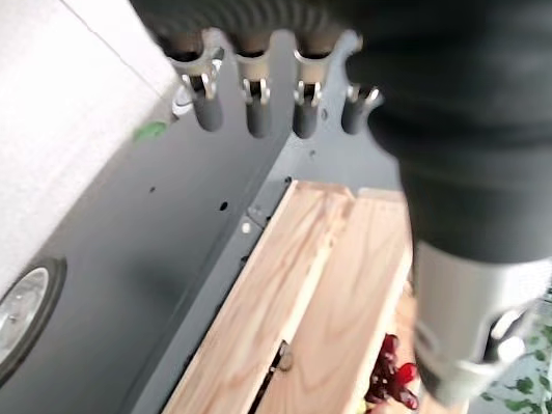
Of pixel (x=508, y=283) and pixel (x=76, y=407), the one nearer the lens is pixel (x=508, y=283).
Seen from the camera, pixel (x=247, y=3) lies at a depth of seven centimetres.
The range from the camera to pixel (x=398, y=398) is thirty-three centimetres.
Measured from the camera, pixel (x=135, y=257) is thirty-six centimetres away.
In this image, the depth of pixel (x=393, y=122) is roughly six centimetres.
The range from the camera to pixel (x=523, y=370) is sixty-seven centimetres.
